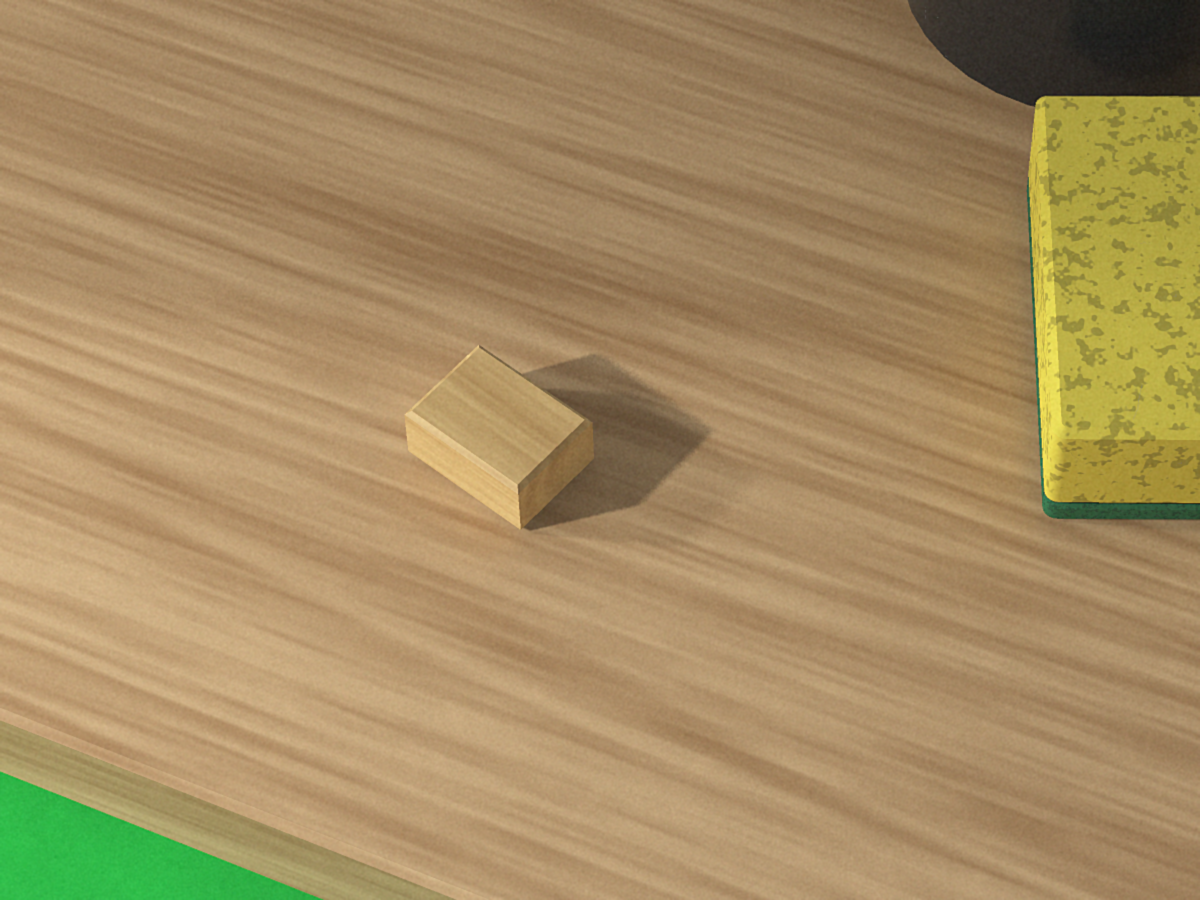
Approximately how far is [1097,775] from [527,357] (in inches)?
6.90

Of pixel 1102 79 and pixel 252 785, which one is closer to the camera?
pixel 252 785

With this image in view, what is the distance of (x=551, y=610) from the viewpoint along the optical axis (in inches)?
36.17

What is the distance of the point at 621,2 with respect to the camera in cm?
102.5

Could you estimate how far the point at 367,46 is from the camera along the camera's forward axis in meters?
1.018

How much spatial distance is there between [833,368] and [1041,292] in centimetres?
5.5

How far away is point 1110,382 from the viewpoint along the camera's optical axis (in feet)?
2.981

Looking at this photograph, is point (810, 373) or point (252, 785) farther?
point (810, 373)

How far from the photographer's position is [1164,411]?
2.965 ft

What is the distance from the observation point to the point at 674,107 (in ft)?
3.295

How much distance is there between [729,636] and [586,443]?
0.059 metres

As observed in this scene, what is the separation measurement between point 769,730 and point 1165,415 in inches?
4.53

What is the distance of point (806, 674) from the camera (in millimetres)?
907

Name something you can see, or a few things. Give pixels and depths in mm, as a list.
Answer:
- block [499,436]: 926 mm

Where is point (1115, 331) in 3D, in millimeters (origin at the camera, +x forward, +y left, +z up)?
(917, -119, 27)

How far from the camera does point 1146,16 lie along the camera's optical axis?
3.178 feet

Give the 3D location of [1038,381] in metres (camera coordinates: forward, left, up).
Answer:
(0.946, -0.105, 0.016)
